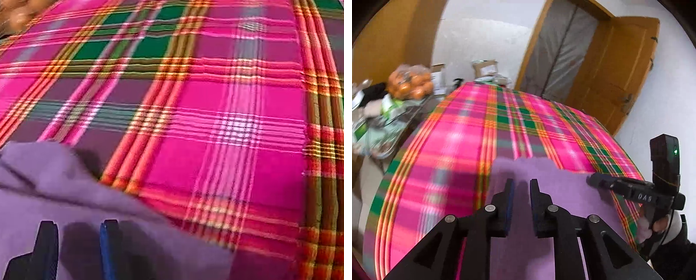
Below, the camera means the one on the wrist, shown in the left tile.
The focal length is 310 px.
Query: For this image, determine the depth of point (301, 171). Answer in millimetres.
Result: 179 millimetres
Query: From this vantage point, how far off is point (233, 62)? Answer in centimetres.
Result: 26.5 centimetres
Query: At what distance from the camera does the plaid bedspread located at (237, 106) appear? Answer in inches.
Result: 9.0 inches
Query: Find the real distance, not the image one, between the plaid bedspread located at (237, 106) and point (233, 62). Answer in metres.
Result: 0.057 metres
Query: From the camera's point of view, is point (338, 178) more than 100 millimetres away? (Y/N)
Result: Y
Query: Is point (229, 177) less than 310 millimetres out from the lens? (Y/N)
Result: Y
